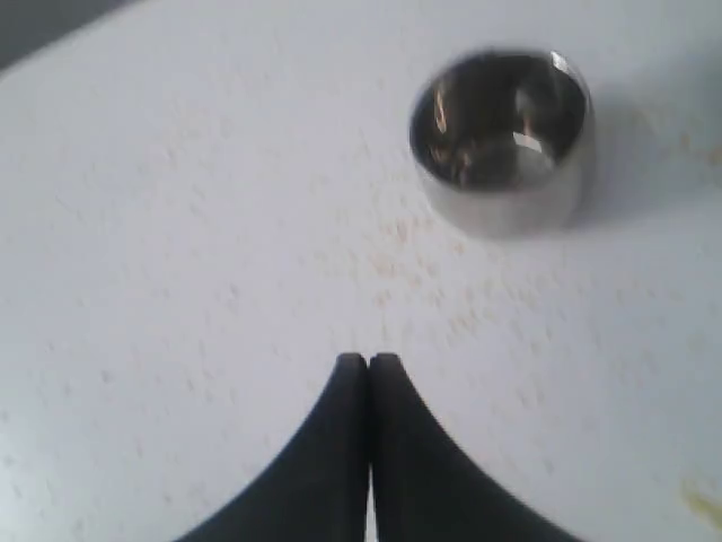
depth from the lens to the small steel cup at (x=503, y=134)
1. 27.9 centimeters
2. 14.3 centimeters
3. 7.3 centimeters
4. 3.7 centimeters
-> 1.
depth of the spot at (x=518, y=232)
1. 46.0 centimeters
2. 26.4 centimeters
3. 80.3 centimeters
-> 2.
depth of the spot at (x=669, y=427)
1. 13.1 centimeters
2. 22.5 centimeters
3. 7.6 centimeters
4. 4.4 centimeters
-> 2.
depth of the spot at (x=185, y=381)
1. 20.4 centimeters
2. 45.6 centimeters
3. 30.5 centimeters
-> 3.
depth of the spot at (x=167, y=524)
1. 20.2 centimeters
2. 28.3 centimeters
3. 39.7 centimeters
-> 2.
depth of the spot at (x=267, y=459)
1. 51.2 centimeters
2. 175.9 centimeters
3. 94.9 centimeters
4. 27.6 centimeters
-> 4.
